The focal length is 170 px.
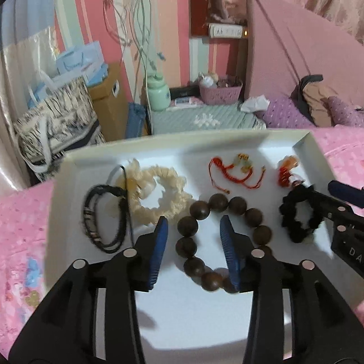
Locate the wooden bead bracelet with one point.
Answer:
(221, 241)

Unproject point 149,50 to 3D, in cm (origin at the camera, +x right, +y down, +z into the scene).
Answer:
(-14.4, -54.3, 56.1)

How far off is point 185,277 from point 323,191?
19.1 cm

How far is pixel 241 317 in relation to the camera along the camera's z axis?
0.385ft

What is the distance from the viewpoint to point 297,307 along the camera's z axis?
0.133 ft

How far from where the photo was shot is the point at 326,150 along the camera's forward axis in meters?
0.202

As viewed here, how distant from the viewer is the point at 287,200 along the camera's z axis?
154mm

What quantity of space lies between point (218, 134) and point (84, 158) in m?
0.164

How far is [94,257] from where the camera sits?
0.499 ft

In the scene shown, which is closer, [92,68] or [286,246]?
[286,246]

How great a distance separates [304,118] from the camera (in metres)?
0.595

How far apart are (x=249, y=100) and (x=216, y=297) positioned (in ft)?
2.483

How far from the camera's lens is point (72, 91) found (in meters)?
0.315

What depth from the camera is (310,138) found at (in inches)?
7.20

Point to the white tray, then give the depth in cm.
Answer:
[87,157], 19.0 cm

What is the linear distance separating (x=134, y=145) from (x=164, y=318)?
0.181 meters

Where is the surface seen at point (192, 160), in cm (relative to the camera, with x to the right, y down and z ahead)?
(1.3, -2.5, 20.2)

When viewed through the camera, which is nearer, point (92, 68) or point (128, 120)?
point (92, 68)

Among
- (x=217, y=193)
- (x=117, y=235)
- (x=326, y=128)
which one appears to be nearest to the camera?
(x=117, y=235)
